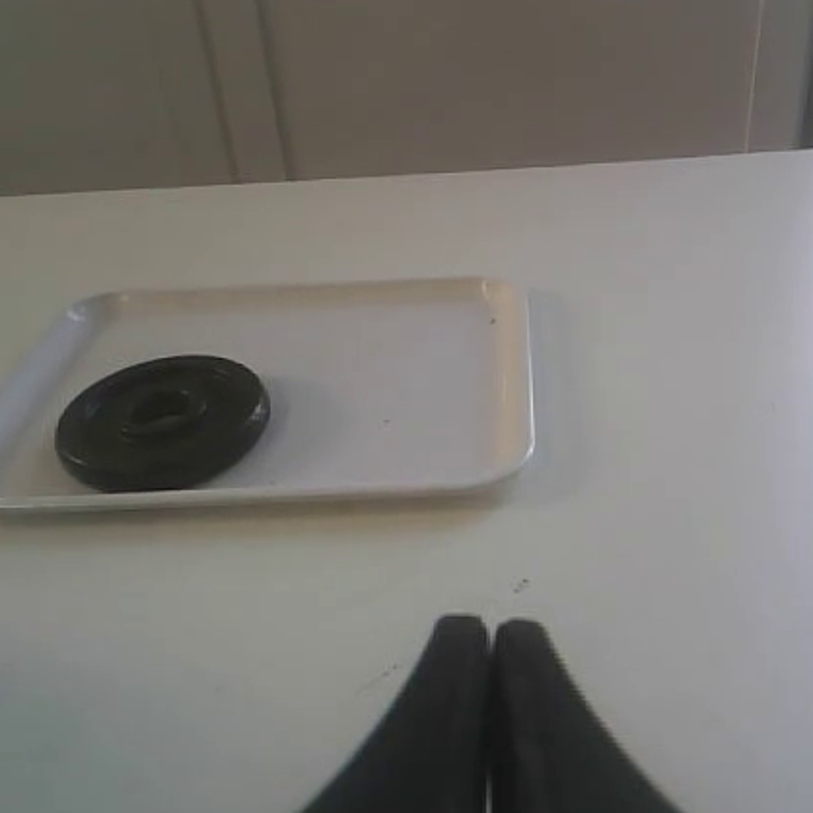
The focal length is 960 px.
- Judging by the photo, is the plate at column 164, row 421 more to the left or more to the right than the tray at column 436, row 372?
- Left.
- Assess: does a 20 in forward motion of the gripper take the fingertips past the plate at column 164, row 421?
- Yes.
